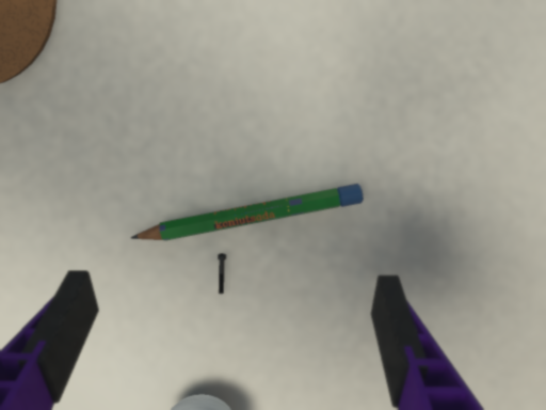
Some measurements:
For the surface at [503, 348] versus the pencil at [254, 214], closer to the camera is the pencil at [254, 214].
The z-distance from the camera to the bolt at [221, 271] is 233 mm.
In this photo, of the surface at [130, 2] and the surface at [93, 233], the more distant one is the surface at [93, 233].
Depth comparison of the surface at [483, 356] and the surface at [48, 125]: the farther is the surface at [483, 356].
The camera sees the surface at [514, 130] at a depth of 221 mm.
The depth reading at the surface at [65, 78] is 206 mm.
